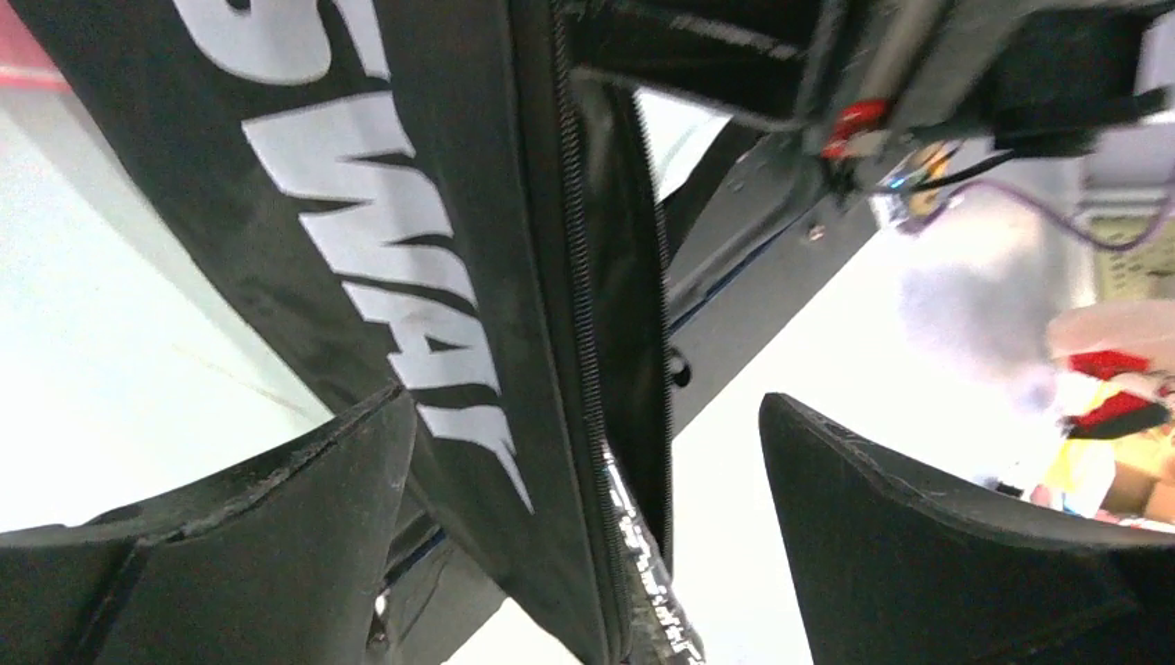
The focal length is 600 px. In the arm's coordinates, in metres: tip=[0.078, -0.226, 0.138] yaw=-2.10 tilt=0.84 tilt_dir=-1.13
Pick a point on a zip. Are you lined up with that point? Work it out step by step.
Zip: at (564, 103)
Spot straight below the gripper: (535, 379)
Error right in the picture ≈ -0.006 m (as if seen from straight overhead; perspective puts the point's pixel right of the landing spot)
Error up in the picture ≈ 0.070 m
Picture right, in the arm's axes = (cos(yaw), sin(yaw)) = (cos(-2.10), sin(-2.10)) = (-0.505, -0.863)
Picture up, in the arm's axes = (-sin(yaw), cos(yaw)) = (0.863, -0.505)
Move = error right × picture right + error up × picture up = -0.006 × (-0.505, -0.863) + 0.070 × (0.863, -0.505) = (0.063, -0.030) m
Goal = tip + move = (0.078, -0.226) + (0.063, -0.030) = (0.141, -0.256) m
Distance to move = √(0.063² + (-0.030)²) = 0.070 m
Lined up (within 0.02 m)? 0.070 ≥ 0.02, so no
